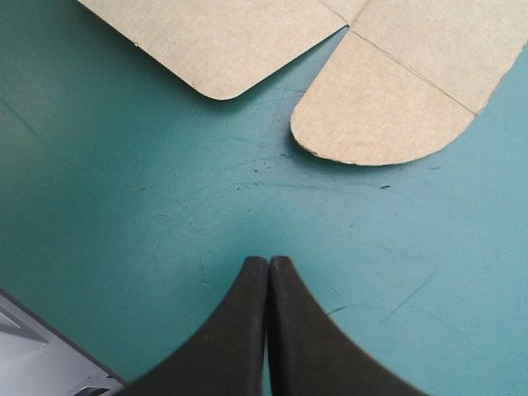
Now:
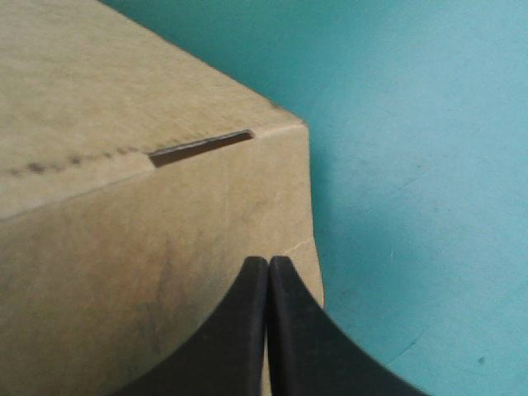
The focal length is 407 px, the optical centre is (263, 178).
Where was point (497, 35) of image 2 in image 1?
out of view
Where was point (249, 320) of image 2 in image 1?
on the gripper
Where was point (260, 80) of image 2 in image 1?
out of view
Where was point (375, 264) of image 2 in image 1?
out of view
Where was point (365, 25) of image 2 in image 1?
out of view
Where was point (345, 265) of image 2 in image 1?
out of view
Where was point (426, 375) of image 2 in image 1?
out of view
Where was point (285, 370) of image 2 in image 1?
on the gripper
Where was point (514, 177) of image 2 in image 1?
out of view
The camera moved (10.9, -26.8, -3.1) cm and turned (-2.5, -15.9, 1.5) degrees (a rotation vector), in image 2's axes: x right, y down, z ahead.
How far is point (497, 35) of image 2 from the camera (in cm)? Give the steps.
In image 1: out of view, so can't triangulate
Depth ≈ 24.5 cm
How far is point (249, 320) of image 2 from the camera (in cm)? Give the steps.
In image 1: it moves with the camera, so can't triangulate
Depth ≈ 8.3 cm
